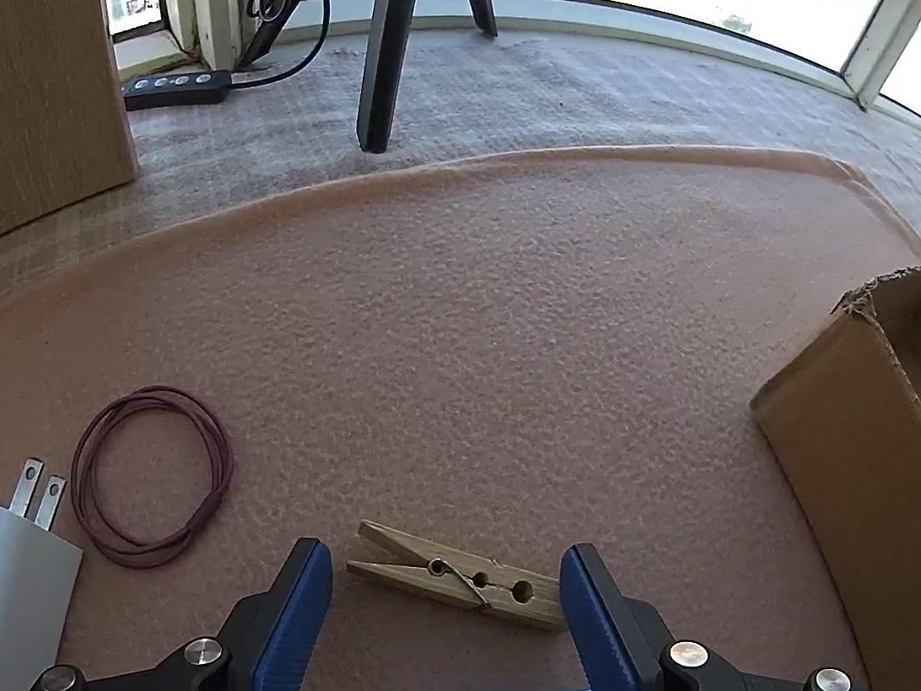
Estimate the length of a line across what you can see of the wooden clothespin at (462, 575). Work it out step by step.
True size ≈ 1.3 cm
Edges: (453, 605), (469, 553)
Size in the image = √((469 - 453)² + (605 - 553)²) = 54 px
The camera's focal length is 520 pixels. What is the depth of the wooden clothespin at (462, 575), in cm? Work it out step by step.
Distance from the camera = focal length · true size / size in the image = 520 · 1.3 / 54 = 12.5 cm
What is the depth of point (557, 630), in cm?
12.7
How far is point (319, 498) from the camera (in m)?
0.138
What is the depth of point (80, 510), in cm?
12.2
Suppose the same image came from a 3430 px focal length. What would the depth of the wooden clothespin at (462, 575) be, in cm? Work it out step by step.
Distance from the camera = focal length · true size / size in the image = 3430 · 1.3 / 54 = 82.6 cm
